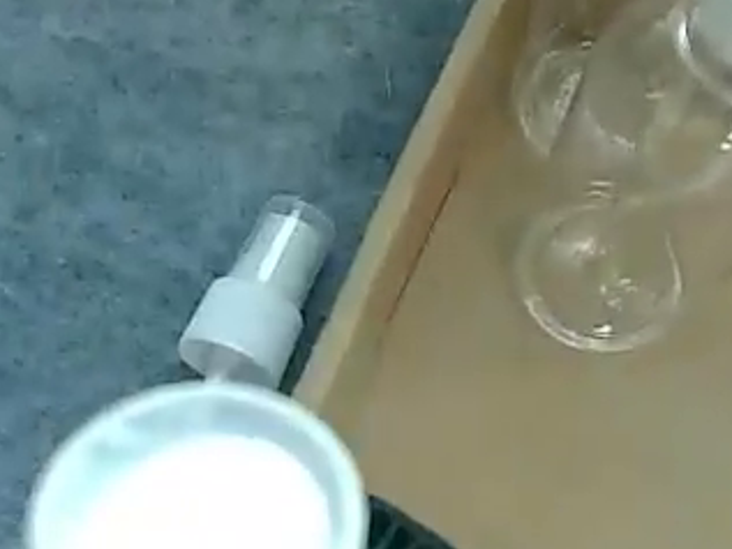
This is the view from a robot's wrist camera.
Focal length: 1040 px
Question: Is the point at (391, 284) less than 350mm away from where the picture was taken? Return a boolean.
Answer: True

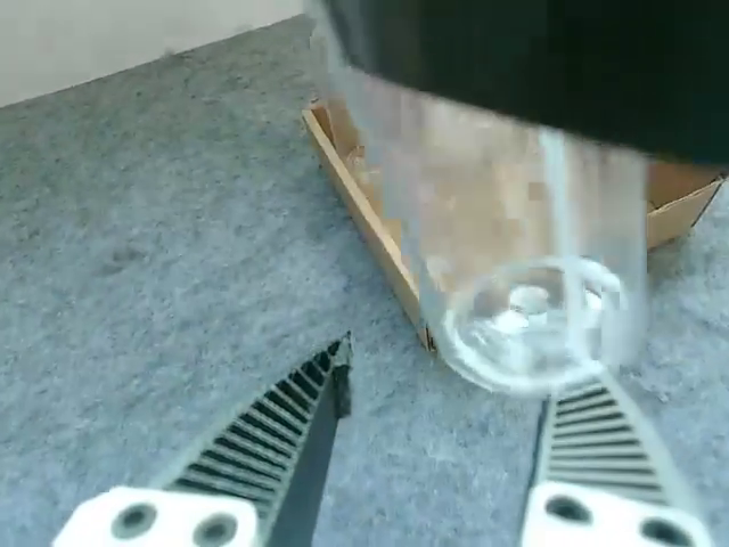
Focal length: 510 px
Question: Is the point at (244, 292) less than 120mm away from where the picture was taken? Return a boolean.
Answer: False

